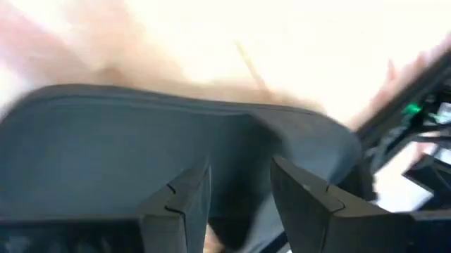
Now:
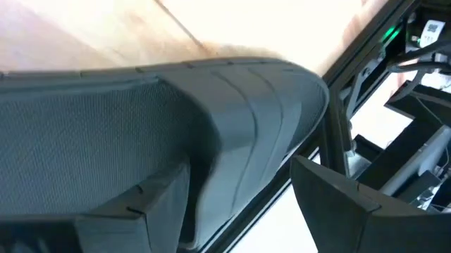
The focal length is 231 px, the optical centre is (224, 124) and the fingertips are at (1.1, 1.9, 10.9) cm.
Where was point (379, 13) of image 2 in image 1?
[403, 91]
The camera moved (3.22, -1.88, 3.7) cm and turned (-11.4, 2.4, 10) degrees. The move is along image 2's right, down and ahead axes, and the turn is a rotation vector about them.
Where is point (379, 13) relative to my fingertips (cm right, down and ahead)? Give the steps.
Match in image 1: (403, 91)
Lens distortion: small
With the camera's turn undone = (403, 91) rotated by (11.4, -2.4, -10) degrees = (386, 13)
Parallax in x = 386 − 379 = 7 px, too small to triangulate
Estimated depth ≈ 21.5 cm
Right of the camera ≈ 14.6 cm
Down from the camera ≈ -10.5 cm
Offset = (right, down, depth) − fingertips = (14.6, -10.5, 21.5) − (1.1, 1.9, 10.9) = (13.5, -12.4, 10.6) cm
Would closing now pinch that exact spot? no
